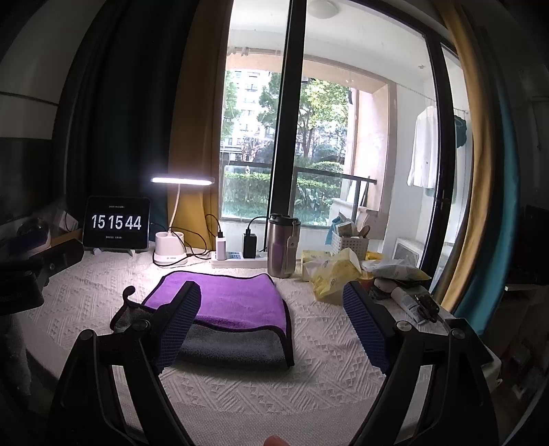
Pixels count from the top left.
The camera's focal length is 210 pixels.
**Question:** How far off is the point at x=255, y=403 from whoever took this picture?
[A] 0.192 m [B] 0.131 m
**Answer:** A

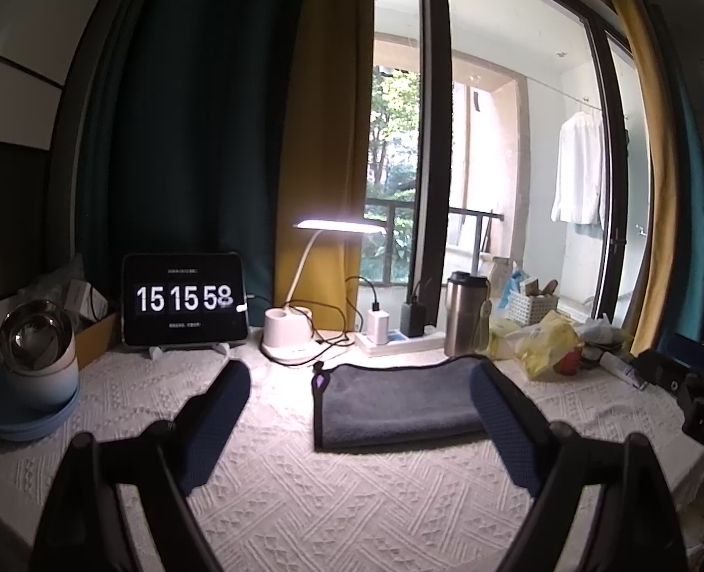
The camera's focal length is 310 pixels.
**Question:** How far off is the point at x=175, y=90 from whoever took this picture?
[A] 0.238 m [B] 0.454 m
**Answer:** B

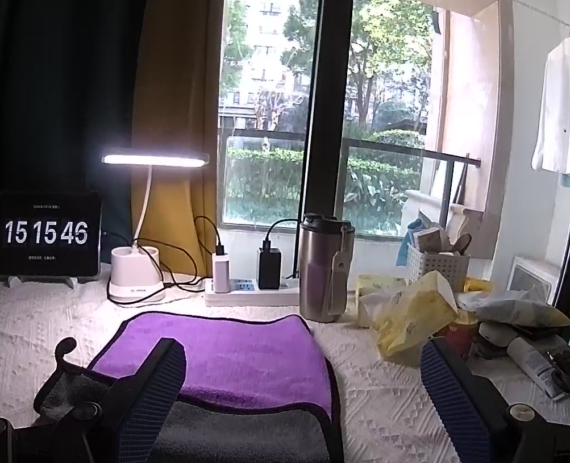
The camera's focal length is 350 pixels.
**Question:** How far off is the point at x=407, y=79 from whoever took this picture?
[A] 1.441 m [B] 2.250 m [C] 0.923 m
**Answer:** B

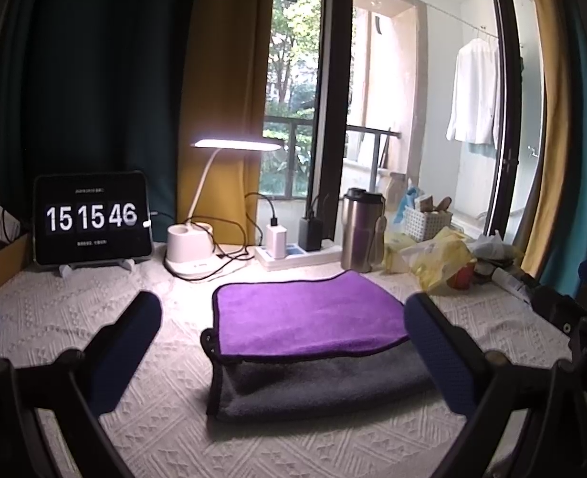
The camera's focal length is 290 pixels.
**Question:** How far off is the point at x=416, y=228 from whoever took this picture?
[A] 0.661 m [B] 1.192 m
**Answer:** A

